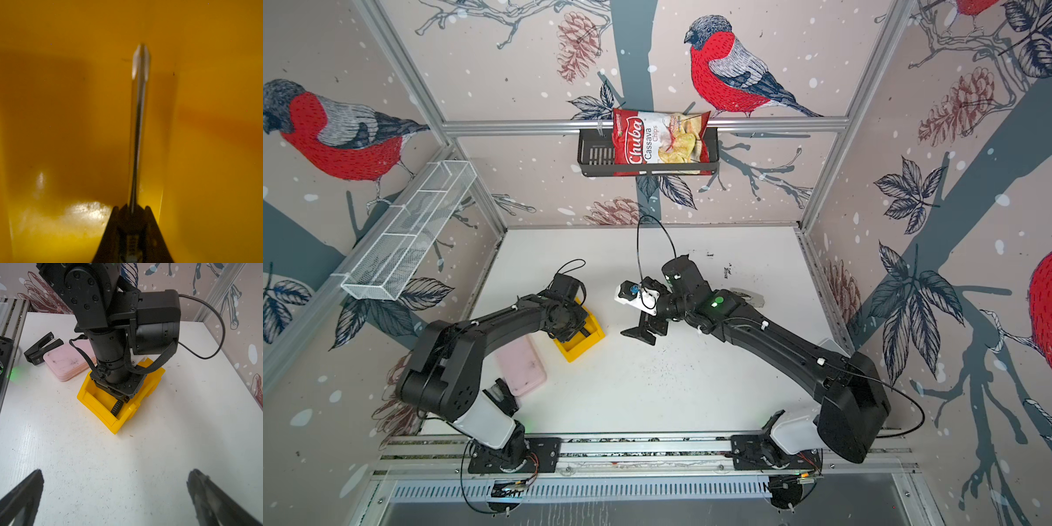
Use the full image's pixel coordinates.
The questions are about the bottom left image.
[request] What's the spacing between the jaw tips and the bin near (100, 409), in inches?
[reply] ~9.0 in
